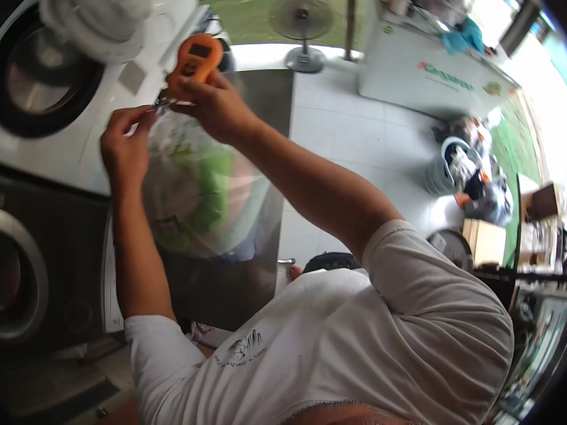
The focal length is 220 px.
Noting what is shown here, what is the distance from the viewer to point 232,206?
412 millimetres

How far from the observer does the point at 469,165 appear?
3.144 feet

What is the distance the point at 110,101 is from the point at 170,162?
482mm

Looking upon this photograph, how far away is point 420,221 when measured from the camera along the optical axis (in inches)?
54.53

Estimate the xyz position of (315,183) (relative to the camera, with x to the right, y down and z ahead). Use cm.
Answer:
(4.2, -3.8, 28.4)

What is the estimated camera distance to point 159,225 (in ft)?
1.247

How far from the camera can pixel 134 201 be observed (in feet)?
0.798

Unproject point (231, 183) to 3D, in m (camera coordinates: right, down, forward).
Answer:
(-0.097, -0.054, 0.398)

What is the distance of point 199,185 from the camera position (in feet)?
1.177

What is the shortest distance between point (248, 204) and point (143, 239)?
233 millimetres

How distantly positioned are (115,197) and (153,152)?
18.6cm

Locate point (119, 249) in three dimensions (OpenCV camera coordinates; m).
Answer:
(-0.233, 0.057, 0.245)

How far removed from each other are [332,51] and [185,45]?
75.90 inches

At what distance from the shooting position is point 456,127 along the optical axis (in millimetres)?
1188

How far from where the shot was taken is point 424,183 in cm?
134.3

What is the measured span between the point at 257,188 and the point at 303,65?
1.668m

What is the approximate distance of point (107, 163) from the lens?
0.690ft
